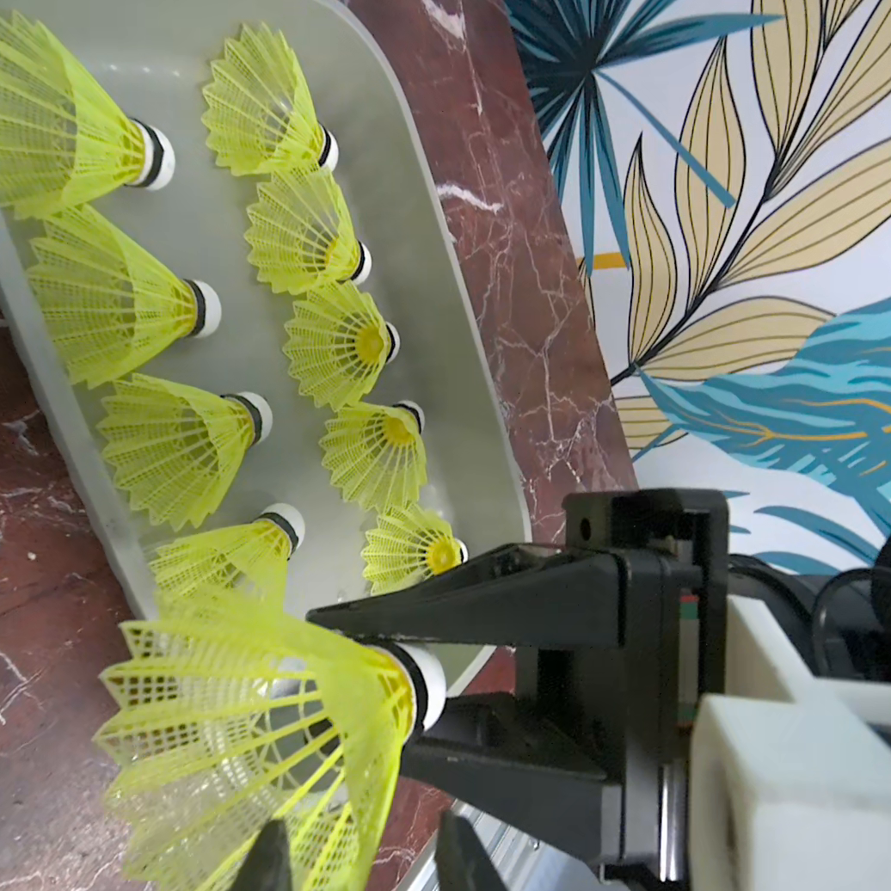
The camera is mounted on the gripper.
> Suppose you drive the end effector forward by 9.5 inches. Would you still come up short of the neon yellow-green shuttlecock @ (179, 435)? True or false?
False.
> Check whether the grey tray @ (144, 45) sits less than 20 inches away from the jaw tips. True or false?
True.
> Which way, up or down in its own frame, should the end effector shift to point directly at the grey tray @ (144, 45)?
Up.
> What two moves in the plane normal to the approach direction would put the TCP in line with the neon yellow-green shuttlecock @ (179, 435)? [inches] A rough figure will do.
3 inches left / 0 inches up.
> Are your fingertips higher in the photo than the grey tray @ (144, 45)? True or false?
False.
